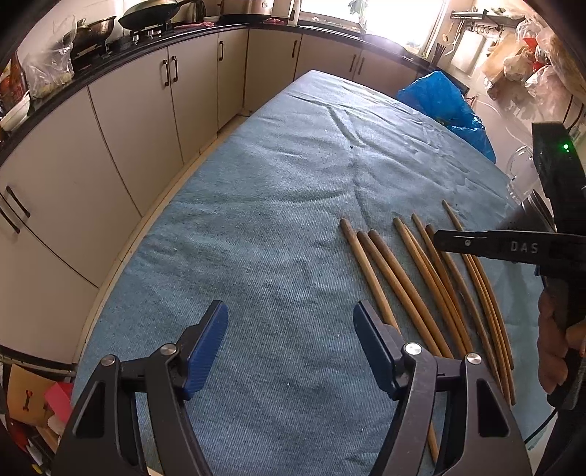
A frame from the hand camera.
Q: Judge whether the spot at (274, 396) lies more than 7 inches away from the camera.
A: no
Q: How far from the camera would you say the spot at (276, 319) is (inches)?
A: 5.5 inches
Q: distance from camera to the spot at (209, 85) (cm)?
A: 94.0 centimetres
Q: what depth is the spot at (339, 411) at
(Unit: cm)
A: 11.2 centimetres
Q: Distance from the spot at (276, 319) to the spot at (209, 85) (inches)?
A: 51.0 inches
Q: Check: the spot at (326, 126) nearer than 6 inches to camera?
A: no
